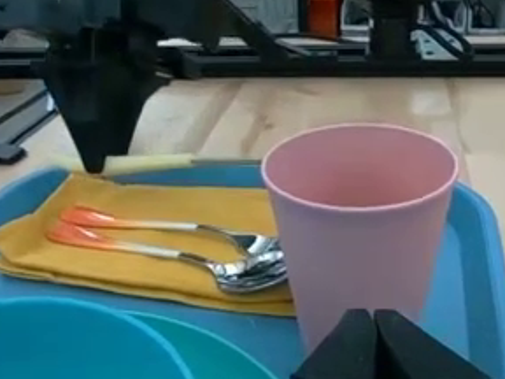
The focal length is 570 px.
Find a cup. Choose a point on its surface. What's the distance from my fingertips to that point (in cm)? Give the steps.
Where the fingertips would meet: pixel (367, 330), depth ≈ 10.9 cm
Cup: pixel (360, 223), depth ≈ 21.0 cm
Ahead = object depth - fingertip depth = 21.0 - 10.9 = 10.1 cm
Right of the fingertips ≈ 0.7 cm
Down from the fingertips ≈ -2.2 cm
Total distance = √(ahead² + right² + down²) = √(10.1² + 0.7² + (-2.2)²) = 10.4 cm
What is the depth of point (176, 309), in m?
0.320
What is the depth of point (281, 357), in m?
0.287
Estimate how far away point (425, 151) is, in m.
0.247
